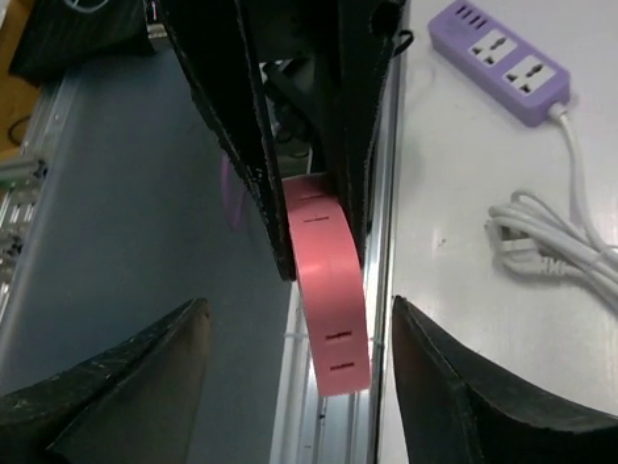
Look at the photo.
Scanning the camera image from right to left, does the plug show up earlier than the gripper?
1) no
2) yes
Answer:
2)
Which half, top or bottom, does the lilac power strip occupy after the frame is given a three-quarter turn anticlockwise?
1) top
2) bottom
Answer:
2)
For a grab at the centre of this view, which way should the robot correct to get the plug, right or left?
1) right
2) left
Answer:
1)
